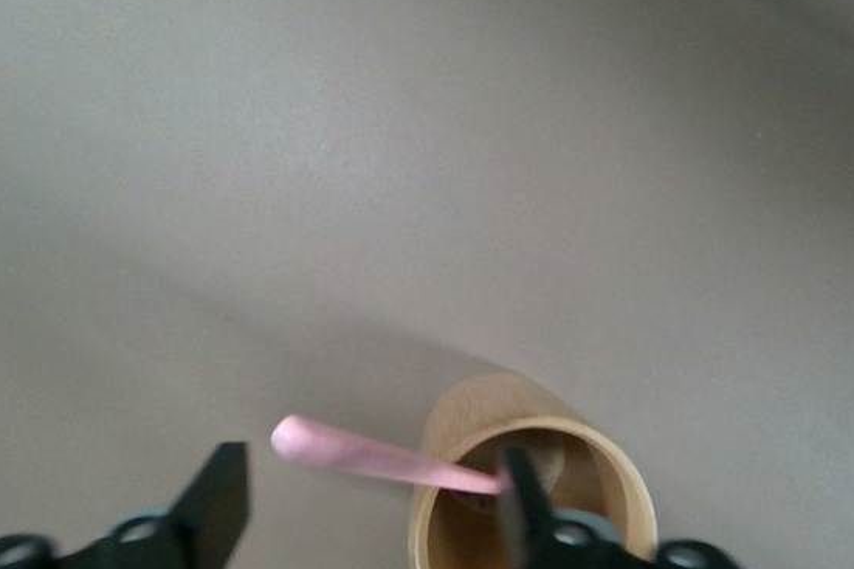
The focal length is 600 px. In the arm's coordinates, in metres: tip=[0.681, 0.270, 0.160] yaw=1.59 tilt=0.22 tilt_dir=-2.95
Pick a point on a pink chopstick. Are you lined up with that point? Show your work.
Pink chopstick: pixel (385, 458)
Going straight down, the gripper lands at: (406, 394)
Error right in the picture: about 0.002 m
Error up in the picture: about 0.005 m (as if seen from straight overhead; perspective puts the point's pixel below the landing spot)
Picture right, in the arm's axes = (cos(yaw), sin(yaw)) = (cos(1.59), sin(1.59)) = (-0.019, 1.000)
Picture up, in the arm's axes = (-sin(yaw), cos(yaw)) = (-1.000, -0.019)
Move = error right * picture right + error up * picture up = 0.002 * (-0.019, 1.000) + 0.005 * (-1.000, -0.019) = (-0.005, 0.002) m
New position = tip + move = (0.681, 0.270) + (-0.005, 0.002) = (0.676, 0.272) m
Distance to move = sqrt((-0.005)^2 + 0.002^2) = 0.005 m
Lined up (within 0.02 m)? 0.005 < 0.02, so yes
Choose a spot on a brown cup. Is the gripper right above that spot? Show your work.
Brown cup: pixel (462, 558)
Going straight down, the gripper lands at: (406, 394)
Error right in the picture: about 0.025 m
Error up in the picture: about -0.056 m
Picture right, in the arm's axes = (cos(yaw), sin(yaw)) = (cos(1.59), sin(1.59)) = (-0.019, 1.000)
Picture up, in the arm's axes = (-sin(yaw), cos(yaw)) = (-1.000, -0.019)
Move = error right * picture right + error up * picture up = 0.025 * (-0.019, 1.000) + (-0.056) * (-1.000, -0.019) = (0.056, 0.026) m
New position = tip + move = (0.681, 0.270) + (0.056, 0.026) = (0.737, 0.296) m
Distance to move = sqrt(0.056^2 + 0.026^2) = 0.062 m
Lined up (within 0.02 m)? 0.062 >= 0.02, so no
